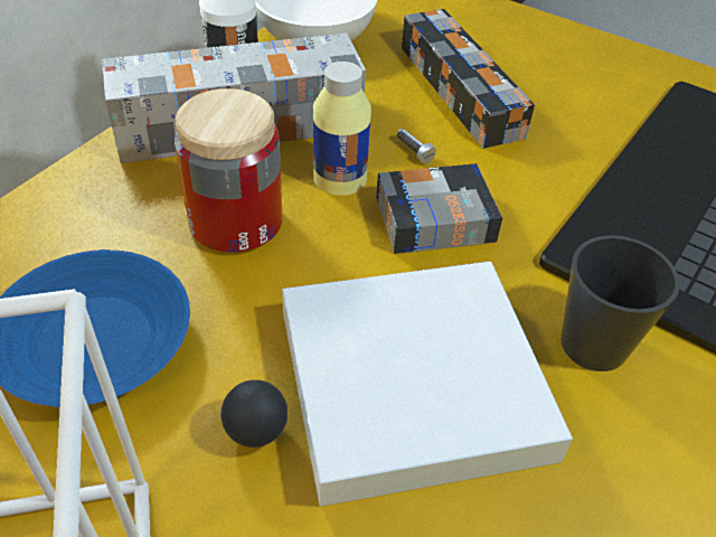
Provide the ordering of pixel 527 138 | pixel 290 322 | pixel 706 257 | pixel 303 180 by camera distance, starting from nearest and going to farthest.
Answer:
pixel 290 322
pixel 706 257
pixel 303 180
pixel 527 138

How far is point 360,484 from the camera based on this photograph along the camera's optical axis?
45.7 cm

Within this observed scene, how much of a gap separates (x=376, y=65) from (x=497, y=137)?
17.6cm

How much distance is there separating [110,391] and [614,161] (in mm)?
503

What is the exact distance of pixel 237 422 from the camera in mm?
466

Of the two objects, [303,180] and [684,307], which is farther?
[303,180]

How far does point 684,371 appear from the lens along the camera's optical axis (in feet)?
1.802

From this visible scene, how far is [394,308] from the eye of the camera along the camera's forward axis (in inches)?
21.24

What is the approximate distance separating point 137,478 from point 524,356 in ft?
0.857

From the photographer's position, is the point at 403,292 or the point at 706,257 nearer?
the point at 403,292

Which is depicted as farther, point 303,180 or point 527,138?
point 527,138

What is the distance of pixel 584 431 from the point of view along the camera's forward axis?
512 millimetres

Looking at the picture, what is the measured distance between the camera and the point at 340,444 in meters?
0.463

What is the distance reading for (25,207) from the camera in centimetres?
64.0

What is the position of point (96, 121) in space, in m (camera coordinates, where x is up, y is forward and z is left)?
(0.206, 1.061, 0.366)

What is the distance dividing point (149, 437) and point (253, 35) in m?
0.430

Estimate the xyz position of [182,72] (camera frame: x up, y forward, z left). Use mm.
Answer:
(173, 668, 154)

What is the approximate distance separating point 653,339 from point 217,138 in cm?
35.5

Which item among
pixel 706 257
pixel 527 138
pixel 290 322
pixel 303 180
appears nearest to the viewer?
pixel 290 322

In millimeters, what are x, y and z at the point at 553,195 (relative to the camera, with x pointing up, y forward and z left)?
(66, 679, -175)

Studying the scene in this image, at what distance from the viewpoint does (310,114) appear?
27.64 inches

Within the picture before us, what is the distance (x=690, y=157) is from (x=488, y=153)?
0.187 metres

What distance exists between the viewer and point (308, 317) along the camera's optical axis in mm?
531
